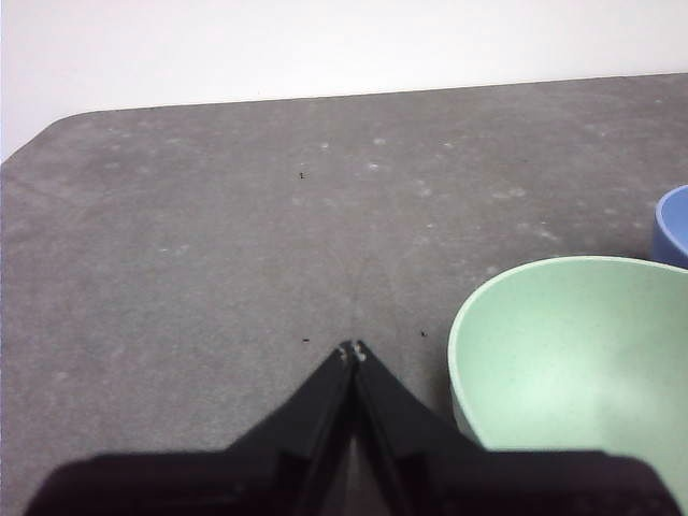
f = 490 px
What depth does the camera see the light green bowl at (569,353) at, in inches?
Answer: 10.0 inches.
